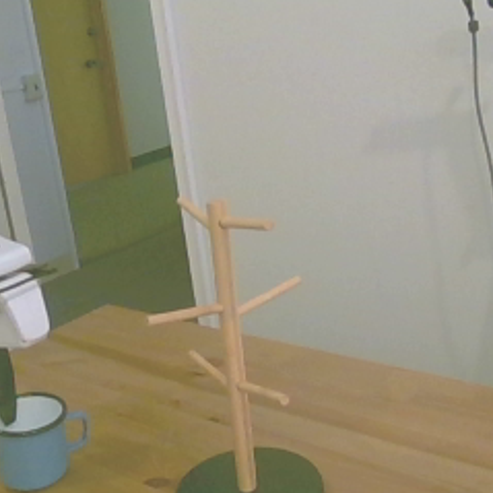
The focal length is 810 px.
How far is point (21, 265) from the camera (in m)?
0.87
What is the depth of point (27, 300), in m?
0.86
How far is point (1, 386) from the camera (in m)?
0.92
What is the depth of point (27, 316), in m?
0.86
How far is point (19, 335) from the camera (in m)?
0.85
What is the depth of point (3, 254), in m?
0.86
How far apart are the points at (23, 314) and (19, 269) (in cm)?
5.0
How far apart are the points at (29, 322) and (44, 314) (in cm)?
2.1
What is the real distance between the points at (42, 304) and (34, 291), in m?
0.02
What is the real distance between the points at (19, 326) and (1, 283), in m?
0.05
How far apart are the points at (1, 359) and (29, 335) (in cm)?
8.7
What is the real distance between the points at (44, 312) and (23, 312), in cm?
2.7
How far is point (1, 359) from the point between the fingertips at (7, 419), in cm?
7.7
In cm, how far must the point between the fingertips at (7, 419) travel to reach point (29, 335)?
14.8
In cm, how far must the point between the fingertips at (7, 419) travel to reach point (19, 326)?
15.6
